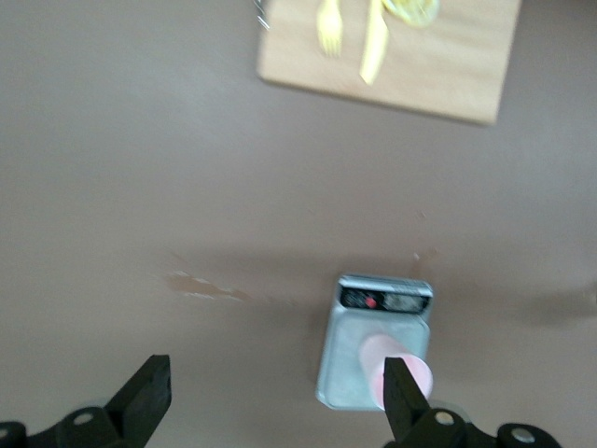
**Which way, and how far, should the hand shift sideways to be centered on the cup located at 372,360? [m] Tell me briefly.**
Something like 0.102 m right.

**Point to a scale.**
340,360

